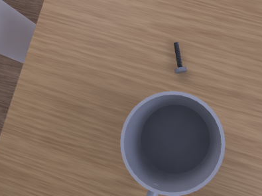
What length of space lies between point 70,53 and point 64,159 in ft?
0.44

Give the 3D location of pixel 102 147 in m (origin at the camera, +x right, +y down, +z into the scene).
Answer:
(-0.034, 0.061, 0.333)

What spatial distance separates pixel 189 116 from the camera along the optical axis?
314mm

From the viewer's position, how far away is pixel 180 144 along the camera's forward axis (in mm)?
312

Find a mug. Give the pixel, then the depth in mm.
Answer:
[172, 145], 314 mm

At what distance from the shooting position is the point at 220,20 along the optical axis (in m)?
0.32

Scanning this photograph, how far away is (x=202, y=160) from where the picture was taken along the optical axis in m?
0.30

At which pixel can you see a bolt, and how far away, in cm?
(178, 59), 31.9 cm

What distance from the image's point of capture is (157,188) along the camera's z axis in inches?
8.81

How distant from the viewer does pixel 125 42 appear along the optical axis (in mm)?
343

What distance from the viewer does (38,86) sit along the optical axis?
1.176ft

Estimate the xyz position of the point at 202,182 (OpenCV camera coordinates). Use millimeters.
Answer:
(58, 68, 213)

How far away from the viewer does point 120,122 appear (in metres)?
0.33
